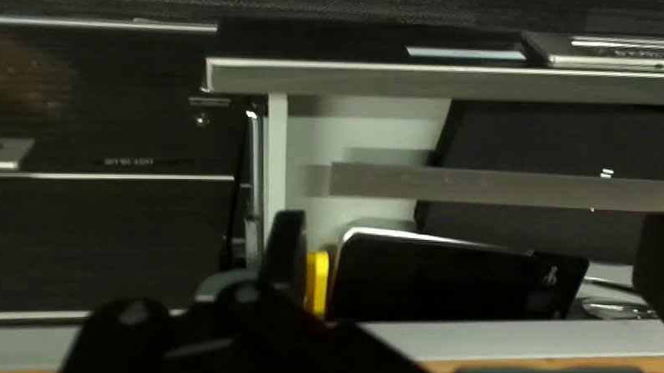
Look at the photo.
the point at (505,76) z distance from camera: 35 cm
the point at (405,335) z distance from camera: 42 cm
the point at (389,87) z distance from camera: 34 cm
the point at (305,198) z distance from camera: 44 cm
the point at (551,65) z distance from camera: 36 cm
